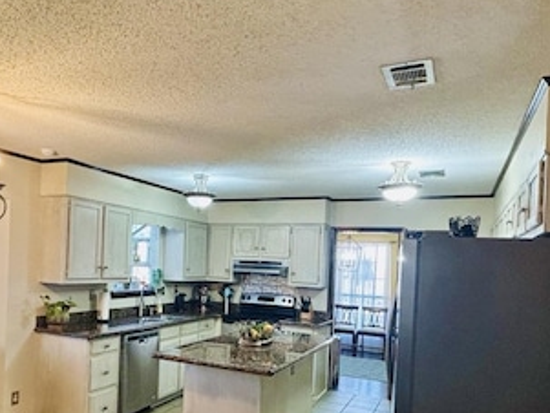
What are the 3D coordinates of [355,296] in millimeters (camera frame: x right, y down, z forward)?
(1501, 1841, 9773)

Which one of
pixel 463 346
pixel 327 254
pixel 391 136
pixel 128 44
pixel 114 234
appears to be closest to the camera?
pixel 128 44

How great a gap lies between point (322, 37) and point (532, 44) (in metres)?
0.84

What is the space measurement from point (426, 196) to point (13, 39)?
5.26 metres

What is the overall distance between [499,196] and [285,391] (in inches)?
123

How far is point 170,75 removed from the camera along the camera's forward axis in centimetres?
246

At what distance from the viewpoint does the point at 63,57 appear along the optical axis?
7.18 ft

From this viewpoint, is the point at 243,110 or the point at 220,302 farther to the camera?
the point at 220,302

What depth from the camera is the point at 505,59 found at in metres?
2.40

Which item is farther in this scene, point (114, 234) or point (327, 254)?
point (327, 254)

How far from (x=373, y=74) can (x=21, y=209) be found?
3.23m

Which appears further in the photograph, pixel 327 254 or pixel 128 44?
pixel 327 254

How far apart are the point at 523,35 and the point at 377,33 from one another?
557 millimetres

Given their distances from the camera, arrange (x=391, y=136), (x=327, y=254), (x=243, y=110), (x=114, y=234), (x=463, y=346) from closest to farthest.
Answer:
(x=463, y=346) → (x=243, y=110) → (x=391, y=136) → (x=114, y=234) → (x=327, y=254)

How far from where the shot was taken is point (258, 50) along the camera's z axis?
222cm

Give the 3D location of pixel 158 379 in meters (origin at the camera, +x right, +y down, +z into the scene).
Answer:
(-1.30, 1.91, 4.96)

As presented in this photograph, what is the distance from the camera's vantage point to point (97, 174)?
468 centimetres

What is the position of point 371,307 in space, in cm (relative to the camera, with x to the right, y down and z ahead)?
(178, 202, 960)

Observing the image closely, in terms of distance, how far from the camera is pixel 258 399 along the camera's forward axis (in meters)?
3.34

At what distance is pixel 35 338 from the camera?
4.13m

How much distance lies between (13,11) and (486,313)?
246cm

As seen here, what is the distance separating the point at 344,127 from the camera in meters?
3.38

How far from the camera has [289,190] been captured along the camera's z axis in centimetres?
610
